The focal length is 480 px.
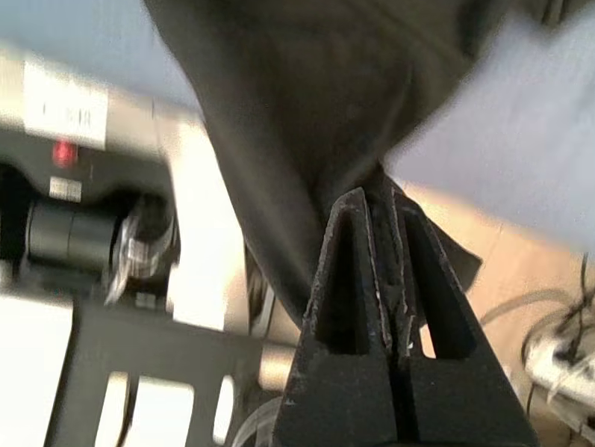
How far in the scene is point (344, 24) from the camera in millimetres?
208

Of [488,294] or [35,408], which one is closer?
[35,408]

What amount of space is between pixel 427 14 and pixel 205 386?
0.256m

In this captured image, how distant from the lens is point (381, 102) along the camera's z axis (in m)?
0.215

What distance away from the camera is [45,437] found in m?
0.319

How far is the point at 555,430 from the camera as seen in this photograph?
3.298ft

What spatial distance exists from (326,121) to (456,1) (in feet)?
0.262

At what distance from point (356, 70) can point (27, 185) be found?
2.031 ft

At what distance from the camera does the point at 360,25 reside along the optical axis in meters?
0.209

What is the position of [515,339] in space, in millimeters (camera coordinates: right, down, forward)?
(464, 247, 993)

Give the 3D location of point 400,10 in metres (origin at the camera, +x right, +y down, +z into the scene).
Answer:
(0.046, -0.094, 0.207)

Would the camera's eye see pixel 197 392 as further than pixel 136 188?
No

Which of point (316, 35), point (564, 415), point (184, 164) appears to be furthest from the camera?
point (564, 415)

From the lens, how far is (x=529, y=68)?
0.254 m

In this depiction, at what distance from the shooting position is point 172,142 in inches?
24.56

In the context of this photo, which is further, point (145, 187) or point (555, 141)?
point (145, 187)

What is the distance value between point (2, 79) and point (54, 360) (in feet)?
1.514

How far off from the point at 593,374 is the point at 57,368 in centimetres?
101.4

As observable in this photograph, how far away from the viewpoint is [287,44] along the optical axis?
0.683ft

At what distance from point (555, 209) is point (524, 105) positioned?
8.8 centimetres

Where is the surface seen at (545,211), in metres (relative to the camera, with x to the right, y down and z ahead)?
(0.170, -0.008, 0.316)

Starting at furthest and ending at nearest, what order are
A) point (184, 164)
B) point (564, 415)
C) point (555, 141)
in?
point (564, 415) > point (184, 164) > point (555, 141)

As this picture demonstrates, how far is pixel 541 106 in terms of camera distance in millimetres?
266
